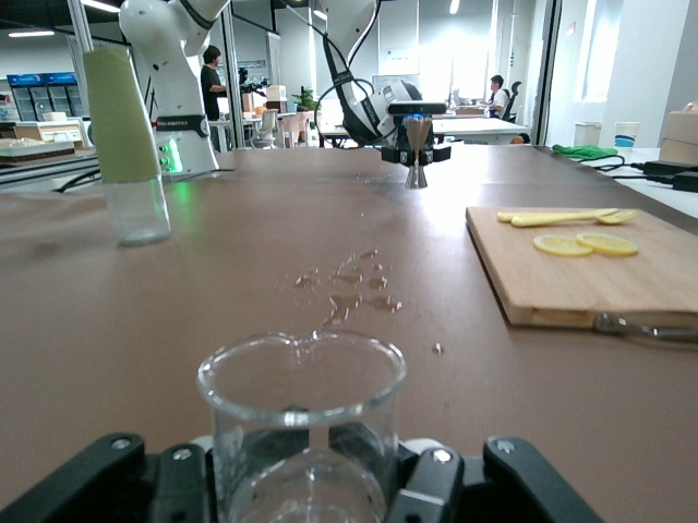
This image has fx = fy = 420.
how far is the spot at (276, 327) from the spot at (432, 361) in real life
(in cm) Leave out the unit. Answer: 12.6
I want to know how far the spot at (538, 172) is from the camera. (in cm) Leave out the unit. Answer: 97.9
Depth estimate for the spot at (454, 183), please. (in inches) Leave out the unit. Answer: 35.2
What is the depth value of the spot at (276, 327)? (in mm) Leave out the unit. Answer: 336
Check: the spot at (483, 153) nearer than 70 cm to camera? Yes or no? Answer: no
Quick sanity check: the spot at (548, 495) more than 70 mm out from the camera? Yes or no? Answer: yes
